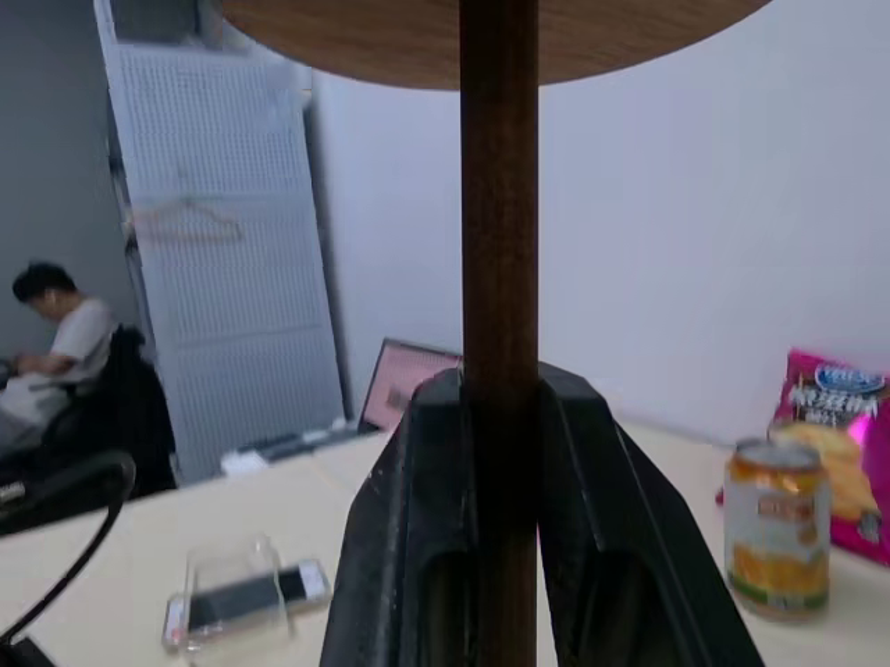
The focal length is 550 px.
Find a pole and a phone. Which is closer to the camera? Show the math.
Pole: at (498, 28), depth ≈ 7.9 cm
Phone: at (303, 584), depth ≈ 43.2 cm
Comparison: 7.9 < 43.2
Closer: pole
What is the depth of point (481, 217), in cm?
8.0
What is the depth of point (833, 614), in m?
0.370
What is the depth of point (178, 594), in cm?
44.2
